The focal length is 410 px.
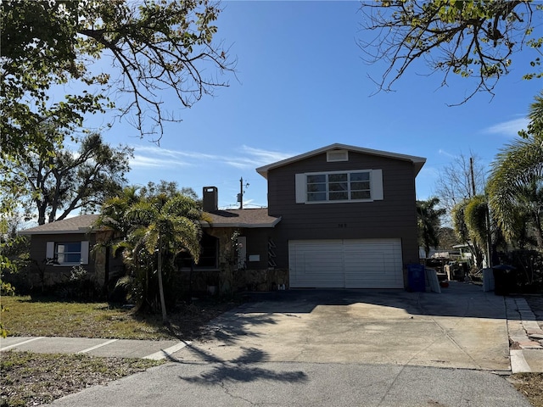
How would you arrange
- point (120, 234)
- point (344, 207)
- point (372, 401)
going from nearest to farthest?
point (372, 401), point (120, 234), point (344, 207)

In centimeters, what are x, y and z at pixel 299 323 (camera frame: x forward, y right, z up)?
(992, 67, -293)

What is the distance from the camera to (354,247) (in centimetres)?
1655

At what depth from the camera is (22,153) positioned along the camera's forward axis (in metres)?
5.76

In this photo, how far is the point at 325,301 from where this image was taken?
13.1 m

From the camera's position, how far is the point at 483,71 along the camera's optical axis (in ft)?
21.0

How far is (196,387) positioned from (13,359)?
3517mm

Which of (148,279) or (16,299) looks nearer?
(148,279)

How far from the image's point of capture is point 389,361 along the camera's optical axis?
21.0 feet

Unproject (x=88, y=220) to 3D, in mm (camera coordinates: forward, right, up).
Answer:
(19094, -8590, -777)

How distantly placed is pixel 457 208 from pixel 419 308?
11731 mm

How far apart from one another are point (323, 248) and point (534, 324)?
8.72 m

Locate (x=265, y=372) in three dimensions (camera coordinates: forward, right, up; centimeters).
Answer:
(598, -8, -249)

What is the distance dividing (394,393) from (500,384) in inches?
57.3

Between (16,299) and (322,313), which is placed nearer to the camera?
(322,313)

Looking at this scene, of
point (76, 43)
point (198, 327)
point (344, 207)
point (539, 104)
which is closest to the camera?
point (76, 43)

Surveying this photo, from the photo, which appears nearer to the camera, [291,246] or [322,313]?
[322,313]

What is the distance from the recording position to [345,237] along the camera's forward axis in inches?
648

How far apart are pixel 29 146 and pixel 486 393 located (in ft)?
22.8

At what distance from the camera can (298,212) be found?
55.8 ft

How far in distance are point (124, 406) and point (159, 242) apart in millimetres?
5441

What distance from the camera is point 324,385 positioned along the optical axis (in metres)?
5.30

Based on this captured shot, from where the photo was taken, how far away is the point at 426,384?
17.2 ft
